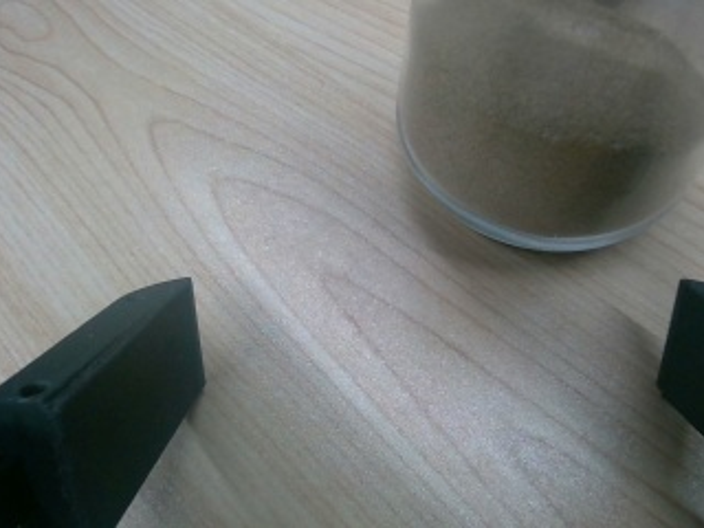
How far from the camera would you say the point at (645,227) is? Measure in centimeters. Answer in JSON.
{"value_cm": 10.6}
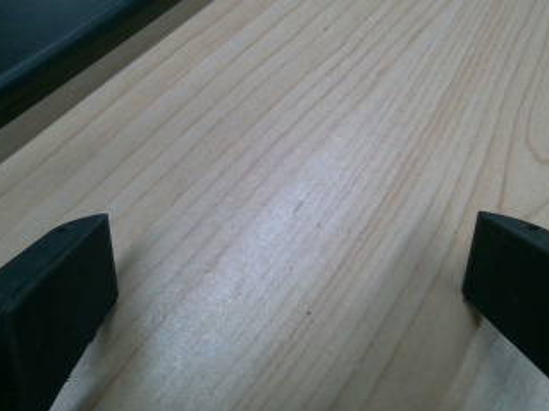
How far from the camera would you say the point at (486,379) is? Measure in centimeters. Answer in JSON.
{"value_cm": 11.2}
